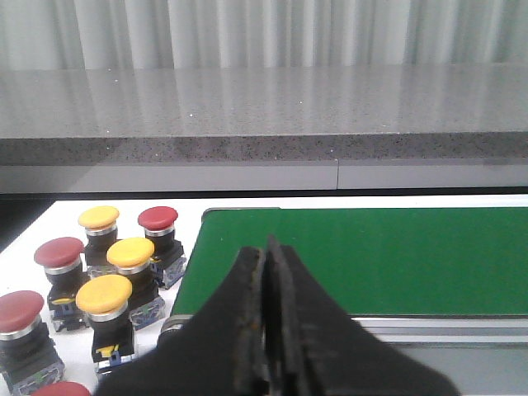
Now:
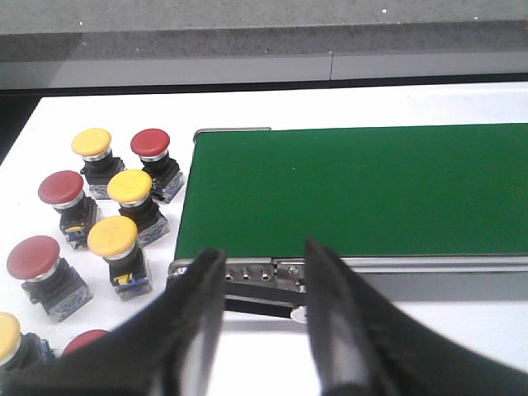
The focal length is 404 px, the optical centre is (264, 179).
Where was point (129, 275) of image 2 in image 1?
[114, 346]
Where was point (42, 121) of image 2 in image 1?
[51, 218]
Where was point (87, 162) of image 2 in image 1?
[89, 238]
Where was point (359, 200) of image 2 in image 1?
[376, 267]
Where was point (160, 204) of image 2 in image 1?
[159, 287]
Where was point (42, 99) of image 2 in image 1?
[55, 202]
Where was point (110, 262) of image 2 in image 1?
[96, 326]
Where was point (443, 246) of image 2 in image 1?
[476, 309]
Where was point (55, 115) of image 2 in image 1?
[66, 213]
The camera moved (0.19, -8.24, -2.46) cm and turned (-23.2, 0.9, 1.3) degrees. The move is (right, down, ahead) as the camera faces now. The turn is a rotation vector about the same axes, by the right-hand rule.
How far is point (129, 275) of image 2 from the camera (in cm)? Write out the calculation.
Same point in image 1: (114, 346)
Lens distortion: small
Corrected for the turn = (114, 346) rotated by (23.2, -0.9, -1.3) degrees = (120, 177)
Disparity in y = 177 - 275 = -98 px
Pixels from centre = 177 - 179 = -2 px
Depth = (focal length * move down - pixels from centre * move ahead) / disparity = (404 * (-8.24) - (-2) * (-2.46)) / (-98) = (-3328.96 - 4.92) / (-98) = -3333.88 / (-98) = 34.0 cm
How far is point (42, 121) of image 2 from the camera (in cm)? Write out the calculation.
Same point in image 1: (51, 218)
Lens distortion: small
Corrected for the turn = (51, 218) rotated by (23.2, -0.9, -1.3) degrees = (33, 55)
Disparity in y = 55 - 121 = -66 px
Pixels from centre = 55 - 179 = -124 px
Depth = (focal length * move down - pixels from centre * move ahead) / disparity = (404 * (-8.24) - (-124) * (-2.46)) / (-66) = (-3328.96 - 305.04) / (-66) = -3634 / (-66) = 55.1 cm
